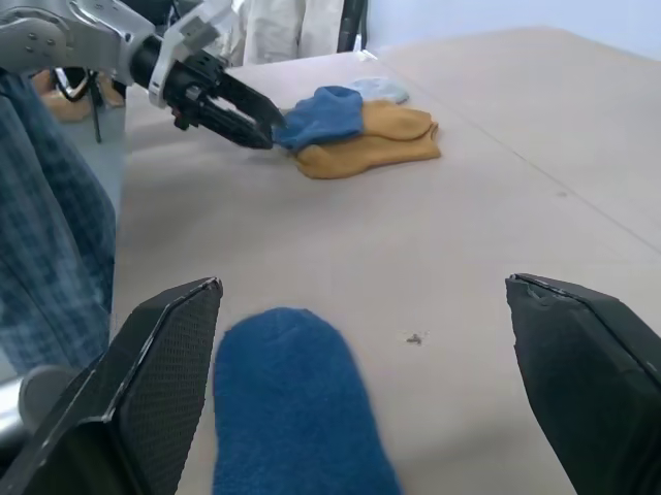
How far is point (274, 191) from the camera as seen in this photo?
1.257 ft

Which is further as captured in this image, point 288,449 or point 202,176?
point 202,176

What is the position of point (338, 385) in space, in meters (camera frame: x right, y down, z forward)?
(0.007, 0.075, 0.221)

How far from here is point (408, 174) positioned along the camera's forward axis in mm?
396

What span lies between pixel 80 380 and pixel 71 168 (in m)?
0.76

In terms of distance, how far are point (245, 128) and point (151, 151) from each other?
14.7cm

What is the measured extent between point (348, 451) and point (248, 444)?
0.05 meters

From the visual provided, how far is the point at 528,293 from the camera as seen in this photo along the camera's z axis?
3.56 inches

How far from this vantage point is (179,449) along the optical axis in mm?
71

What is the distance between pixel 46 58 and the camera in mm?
342

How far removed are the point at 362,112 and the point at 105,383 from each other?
1.448ft

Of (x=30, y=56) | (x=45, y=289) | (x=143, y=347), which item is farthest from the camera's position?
(x=45, y=289)

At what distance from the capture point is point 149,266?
1.027ft

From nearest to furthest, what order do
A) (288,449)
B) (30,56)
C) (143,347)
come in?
(143,347)
(288,449)
(30,56)

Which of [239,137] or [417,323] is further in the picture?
[239,137]

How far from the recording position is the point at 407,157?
1.343 feet

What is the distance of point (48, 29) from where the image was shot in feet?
1.07

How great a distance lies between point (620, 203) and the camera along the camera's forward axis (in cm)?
34.3

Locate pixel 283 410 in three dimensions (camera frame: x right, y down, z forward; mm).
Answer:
(-22, 85, 211)

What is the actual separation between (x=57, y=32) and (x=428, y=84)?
1.452ft

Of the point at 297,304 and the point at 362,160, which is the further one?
the point at 362,160

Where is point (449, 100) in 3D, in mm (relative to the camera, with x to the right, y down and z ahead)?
(161, -191, 524)

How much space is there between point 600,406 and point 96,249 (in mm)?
855
